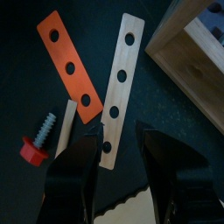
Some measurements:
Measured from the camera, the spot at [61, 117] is 19.8 centimeters away.
